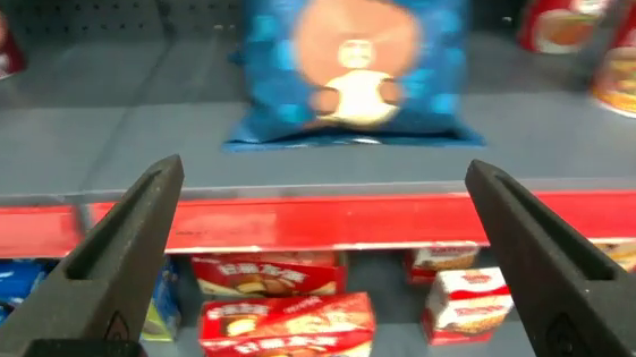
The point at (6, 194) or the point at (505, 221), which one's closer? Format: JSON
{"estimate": "point at (505, 221)"}
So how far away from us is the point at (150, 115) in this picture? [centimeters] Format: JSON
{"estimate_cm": 35.0}
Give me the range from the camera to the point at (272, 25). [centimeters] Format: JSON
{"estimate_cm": 27.7}
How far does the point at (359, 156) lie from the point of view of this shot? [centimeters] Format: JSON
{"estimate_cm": 30.9}
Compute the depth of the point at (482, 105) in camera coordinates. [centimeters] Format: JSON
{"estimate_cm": 36.5}
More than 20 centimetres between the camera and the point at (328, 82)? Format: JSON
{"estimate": true}
